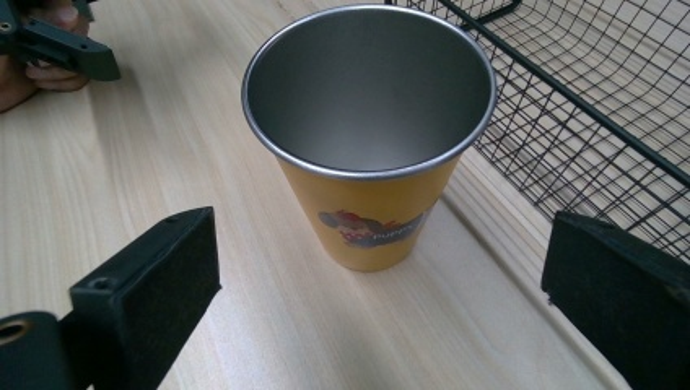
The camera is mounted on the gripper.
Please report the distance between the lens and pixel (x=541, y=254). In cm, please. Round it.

20

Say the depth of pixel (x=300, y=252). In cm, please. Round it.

21

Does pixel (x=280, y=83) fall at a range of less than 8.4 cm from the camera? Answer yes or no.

no

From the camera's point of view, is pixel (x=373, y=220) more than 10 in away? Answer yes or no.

no

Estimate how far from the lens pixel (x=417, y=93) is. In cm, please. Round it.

16

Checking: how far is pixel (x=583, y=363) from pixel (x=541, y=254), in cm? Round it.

6

